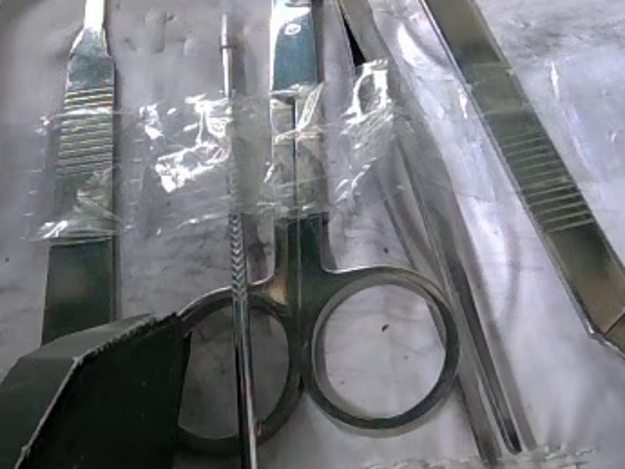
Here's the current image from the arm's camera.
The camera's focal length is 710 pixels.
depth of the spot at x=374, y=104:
0.135 meters
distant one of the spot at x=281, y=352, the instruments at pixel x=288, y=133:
the instruments at pixel x=288, y=133
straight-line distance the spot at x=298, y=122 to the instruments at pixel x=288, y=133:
0.003 meters
